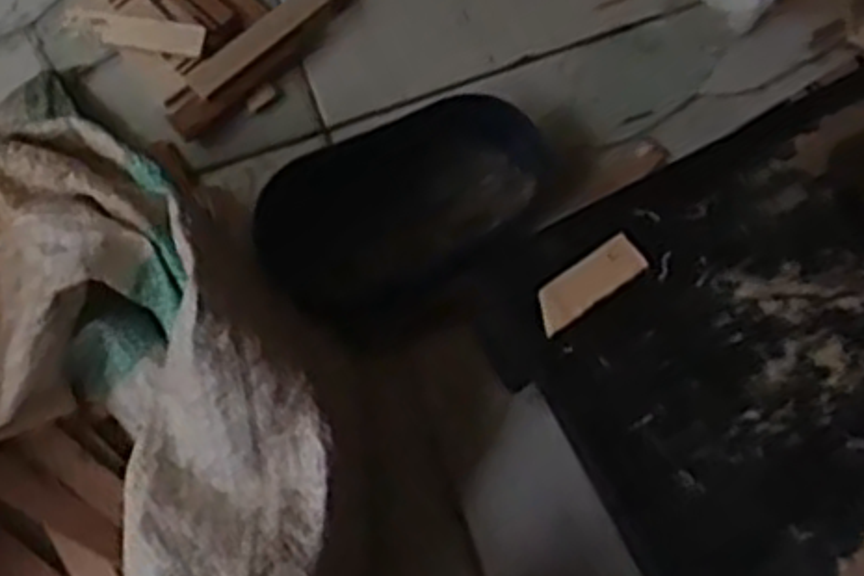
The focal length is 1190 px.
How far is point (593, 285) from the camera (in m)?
0.493
